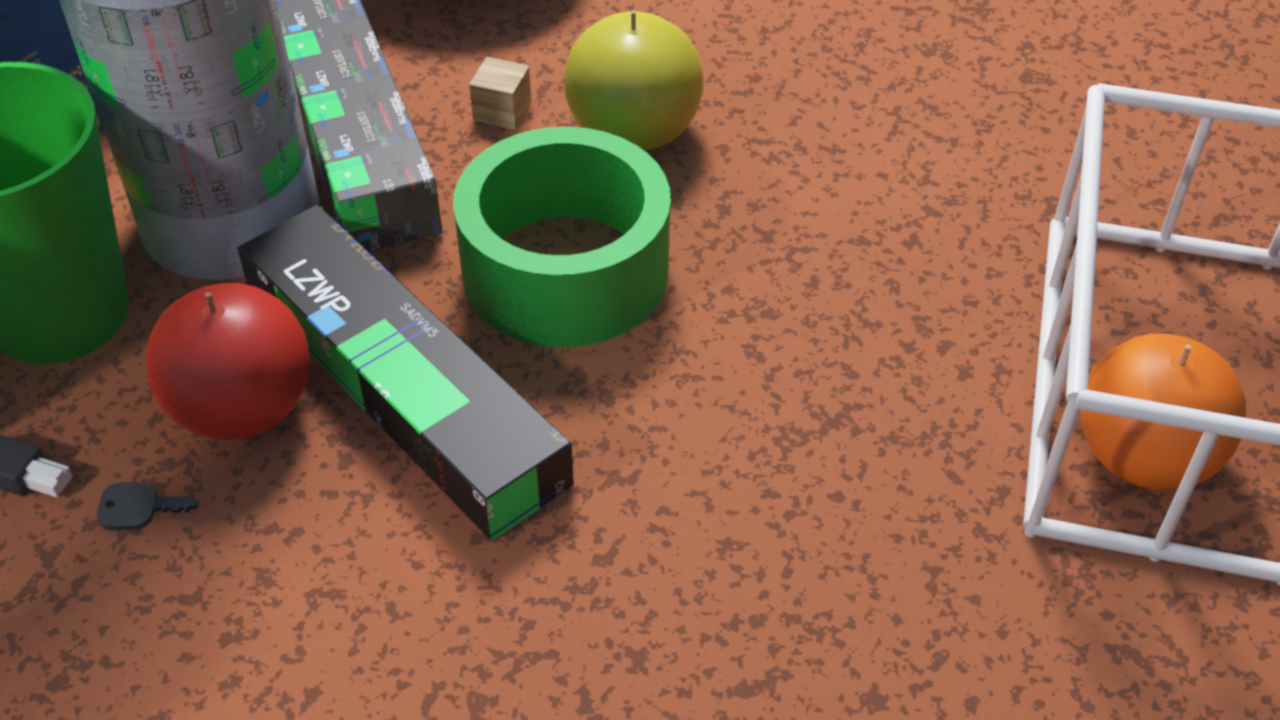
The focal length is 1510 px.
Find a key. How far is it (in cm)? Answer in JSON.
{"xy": [136, 505], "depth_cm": 63.0}
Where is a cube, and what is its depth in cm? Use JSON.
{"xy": [500, 93], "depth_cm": 78.0}
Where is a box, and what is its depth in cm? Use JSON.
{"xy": [412, 373], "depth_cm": 64.3}
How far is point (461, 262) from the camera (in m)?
0.700
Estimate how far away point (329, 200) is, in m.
0.757
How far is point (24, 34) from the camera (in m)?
0.726
